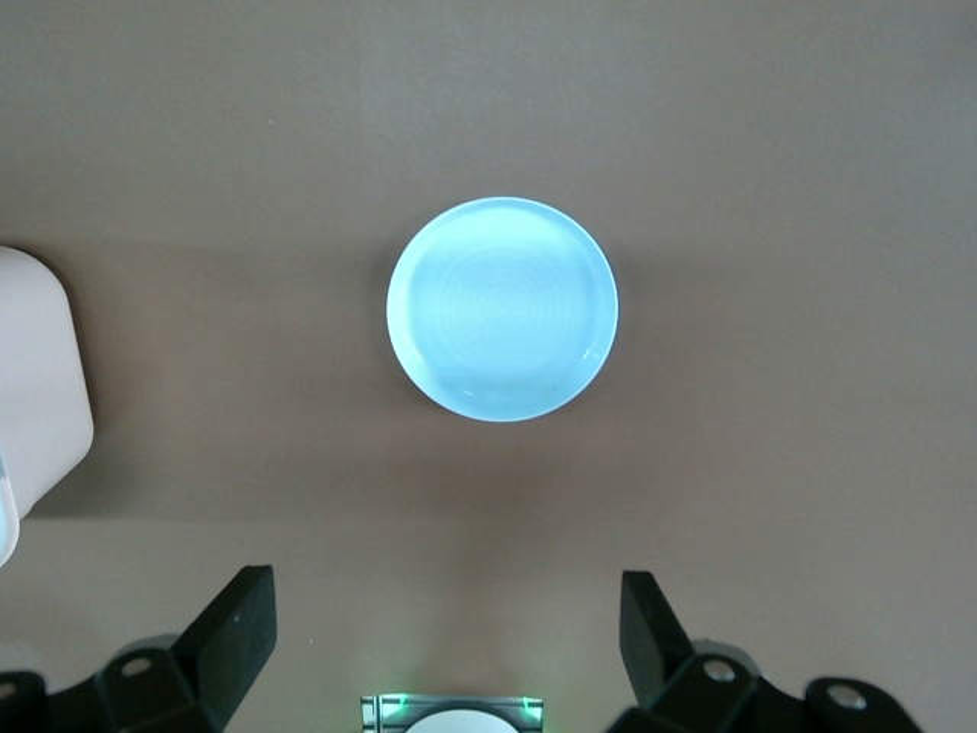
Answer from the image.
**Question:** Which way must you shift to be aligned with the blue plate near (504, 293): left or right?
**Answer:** From what I can see, right.

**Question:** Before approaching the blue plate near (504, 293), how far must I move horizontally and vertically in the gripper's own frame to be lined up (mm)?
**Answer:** It's 24 millimetres right and 83 millimetres up in the gripper's frame.

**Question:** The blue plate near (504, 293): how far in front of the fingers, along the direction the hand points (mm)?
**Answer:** Looks like 329 millimetres.

